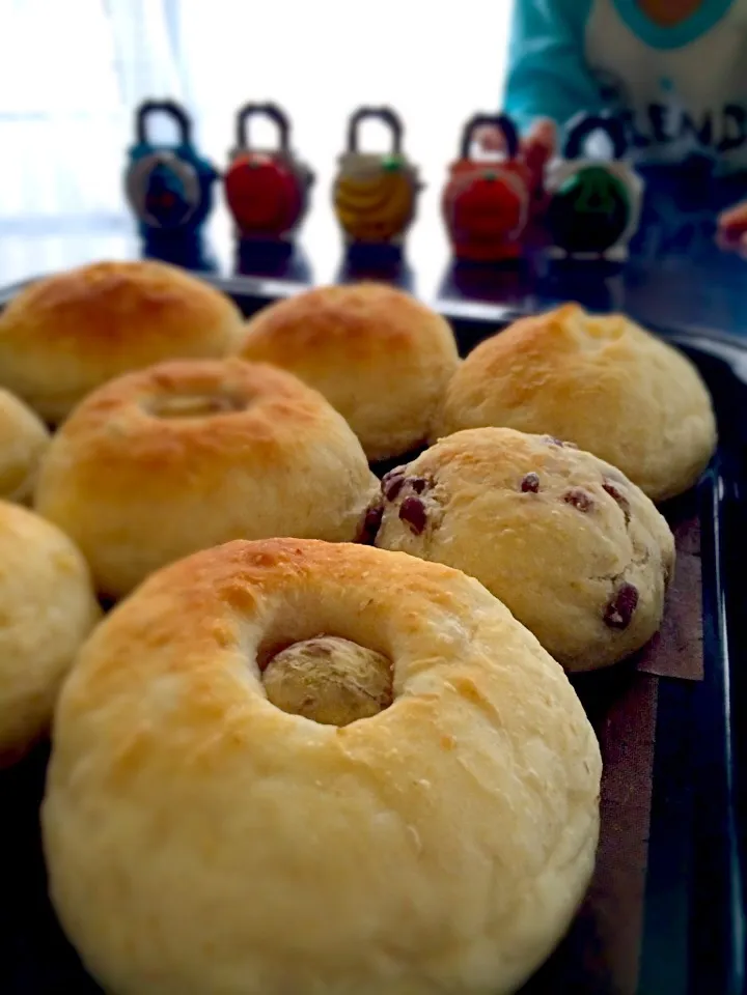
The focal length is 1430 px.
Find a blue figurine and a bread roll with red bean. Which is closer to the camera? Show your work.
Blue figurine: at (168, 181), depth ≈ 69.5 cm
Bread roll with red bean: at (537, 537), depth ≈ 39.8 cm
Comparison: 39.8 < 69.5
Closer to the camera: bread roll with red bean
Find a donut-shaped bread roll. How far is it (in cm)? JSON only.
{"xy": [200, 467], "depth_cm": 40.7}
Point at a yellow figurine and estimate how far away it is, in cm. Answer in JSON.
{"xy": [375, 186], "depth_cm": 70.3}
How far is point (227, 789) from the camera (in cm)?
32.2
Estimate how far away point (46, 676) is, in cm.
37.1
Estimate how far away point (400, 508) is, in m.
0.413
